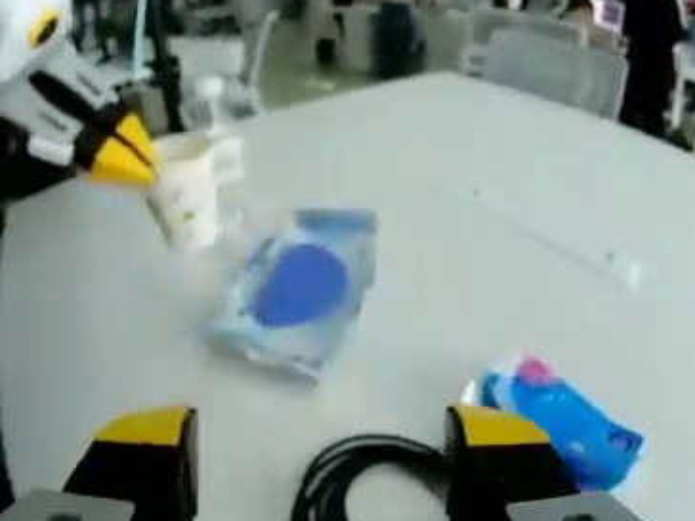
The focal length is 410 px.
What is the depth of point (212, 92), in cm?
39.9
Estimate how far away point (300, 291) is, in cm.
36.7
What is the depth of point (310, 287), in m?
0.369
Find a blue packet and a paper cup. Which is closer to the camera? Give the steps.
Blue packet: at (296, 294), depth ≈ 36.4 cm
Paper cup: at (182, 199), depth ≈ 30.5 cm
Comparison: 30.5 < 36.4
Closer: paper cup
